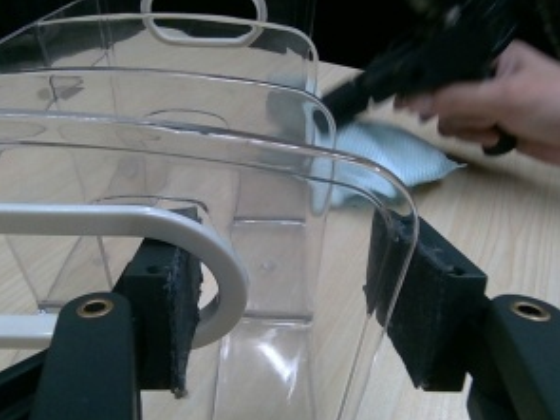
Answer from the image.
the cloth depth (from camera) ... 32.0 cm.
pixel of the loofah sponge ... Loofah sponge not found.
